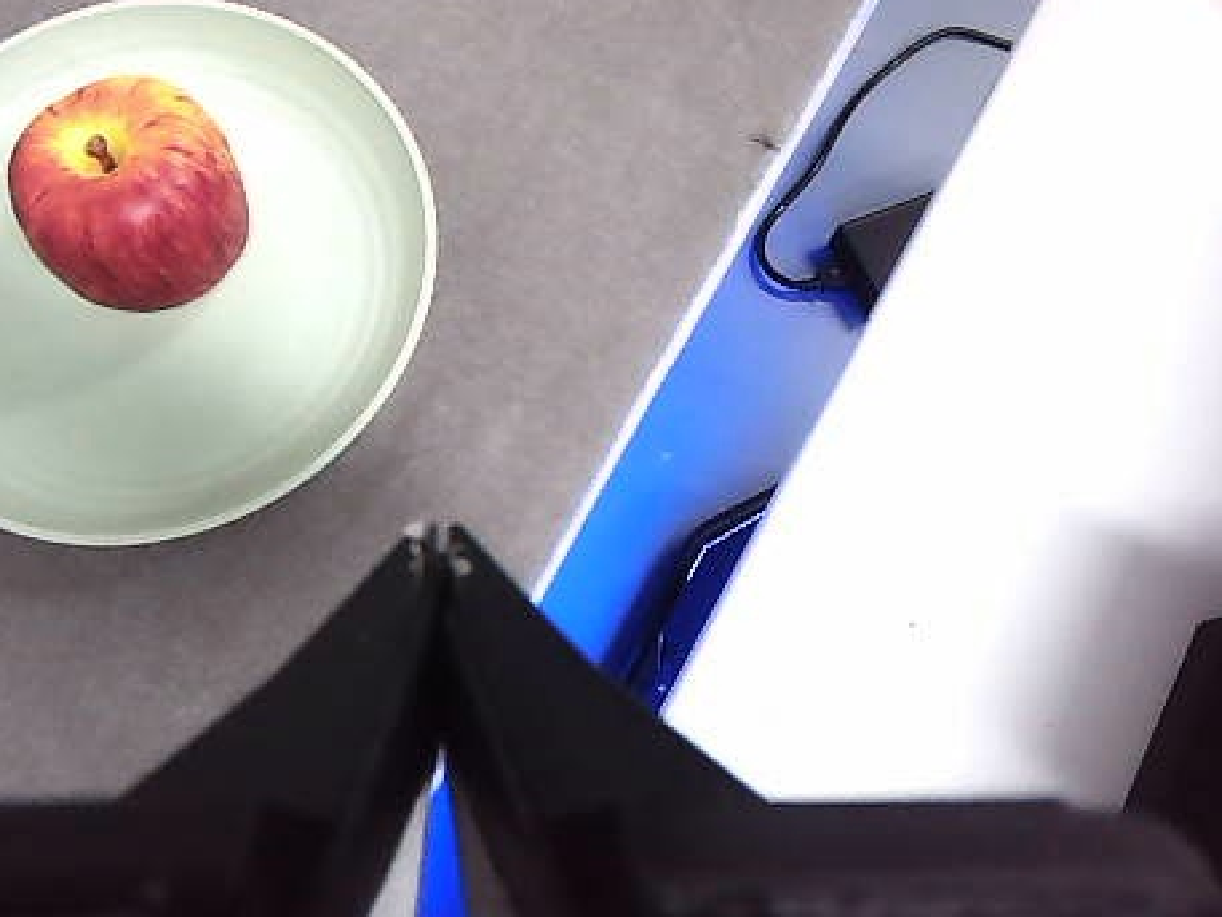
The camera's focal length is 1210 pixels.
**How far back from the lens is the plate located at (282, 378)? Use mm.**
414 mm

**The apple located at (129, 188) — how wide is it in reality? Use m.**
0.069 m

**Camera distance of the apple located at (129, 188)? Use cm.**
37.3 cm

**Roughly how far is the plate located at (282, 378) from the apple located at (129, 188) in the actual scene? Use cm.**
8.4 cm

